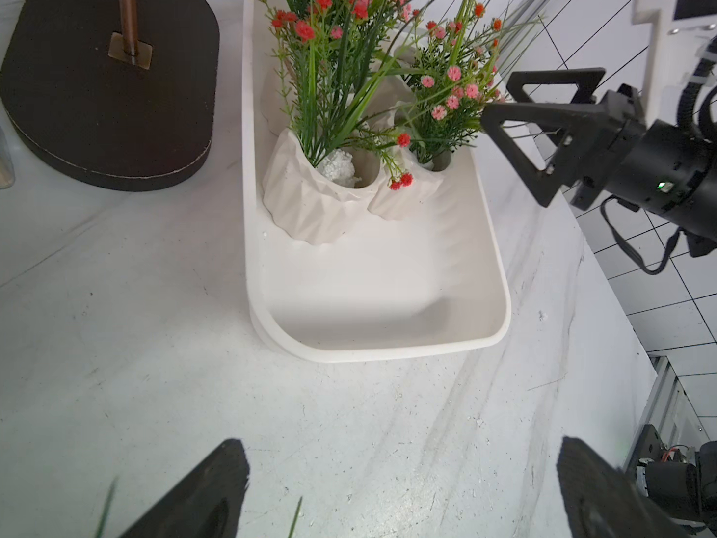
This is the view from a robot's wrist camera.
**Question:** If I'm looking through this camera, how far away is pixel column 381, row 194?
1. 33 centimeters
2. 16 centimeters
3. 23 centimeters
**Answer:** 1

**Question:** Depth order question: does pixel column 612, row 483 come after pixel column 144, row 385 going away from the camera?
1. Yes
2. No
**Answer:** 2

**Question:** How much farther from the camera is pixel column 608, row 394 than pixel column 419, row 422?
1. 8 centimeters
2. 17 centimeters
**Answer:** 2

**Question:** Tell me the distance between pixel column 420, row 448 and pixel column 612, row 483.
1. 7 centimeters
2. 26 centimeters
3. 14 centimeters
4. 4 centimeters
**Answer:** 2

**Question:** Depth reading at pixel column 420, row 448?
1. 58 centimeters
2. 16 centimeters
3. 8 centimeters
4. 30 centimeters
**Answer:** 4

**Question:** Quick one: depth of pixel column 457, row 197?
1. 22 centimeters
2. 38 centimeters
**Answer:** 2

